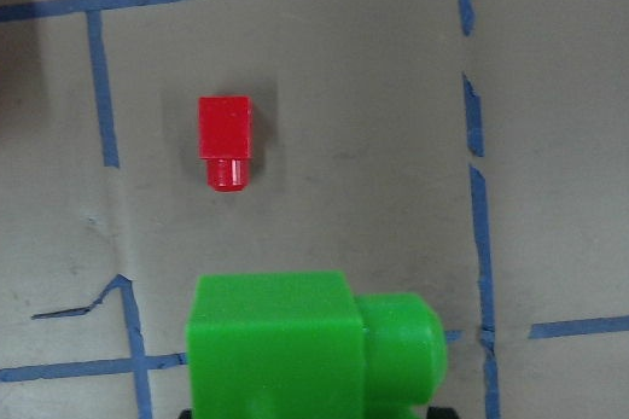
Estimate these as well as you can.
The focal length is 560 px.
The true length of the red block near x=222, y=116, not its pixel size, is 57 mm.
The width across the red block near x=222, y=116 works out to 31 mm.
Checking the red block near x=222, y=116 against the green block near x=309, y=372, the farther from the camera turns out to be the red block.
